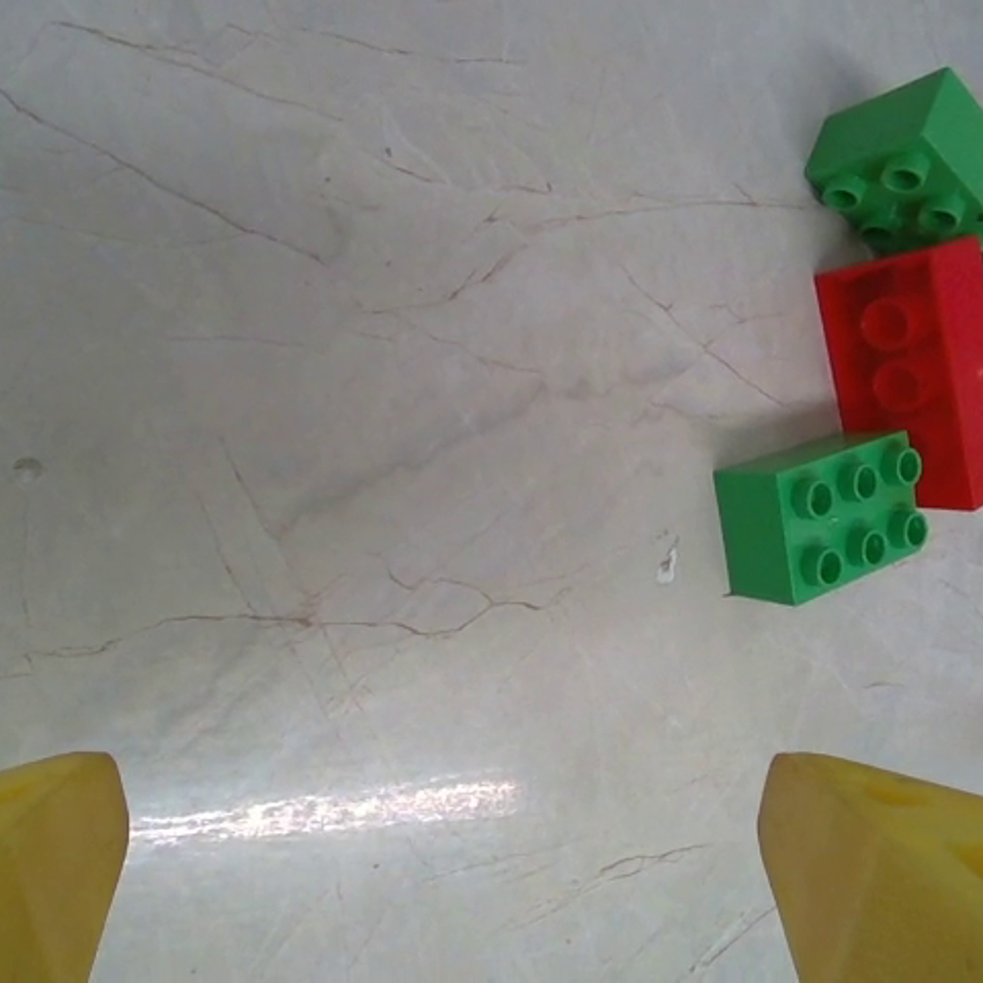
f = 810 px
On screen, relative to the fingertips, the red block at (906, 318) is higher.
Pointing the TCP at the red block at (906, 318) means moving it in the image up.
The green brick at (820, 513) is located 127 millimetres from the end effector's fingertips.
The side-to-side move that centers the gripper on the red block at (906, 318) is 113 millimetres right.
